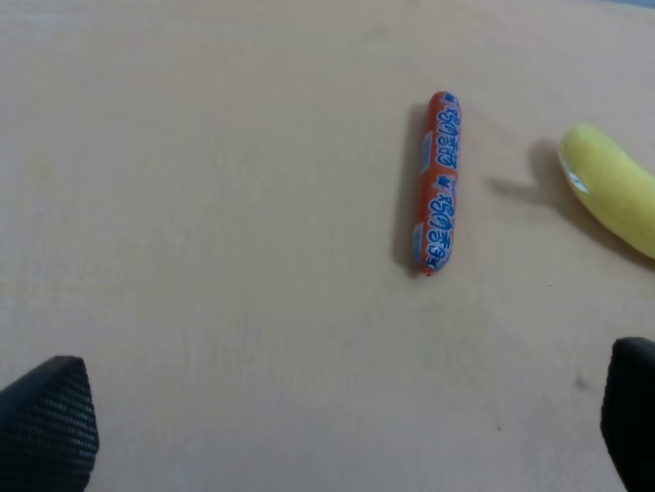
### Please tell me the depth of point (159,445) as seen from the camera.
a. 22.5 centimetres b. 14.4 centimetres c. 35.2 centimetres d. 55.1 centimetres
c.

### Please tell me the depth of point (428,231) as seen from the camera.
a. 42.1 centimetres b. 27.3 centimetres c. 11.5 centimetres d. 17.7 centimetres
a.

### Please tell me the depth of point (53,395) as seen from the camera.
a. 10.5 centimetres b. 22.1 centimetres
a.

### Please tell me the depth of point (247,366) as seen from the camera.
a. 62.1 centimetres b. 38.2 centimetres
b.

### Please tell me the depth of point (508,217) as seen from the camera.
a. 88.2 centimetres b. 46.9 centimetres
b.

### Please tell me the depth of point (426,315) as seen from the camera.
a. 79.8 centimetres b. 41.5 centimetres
b.

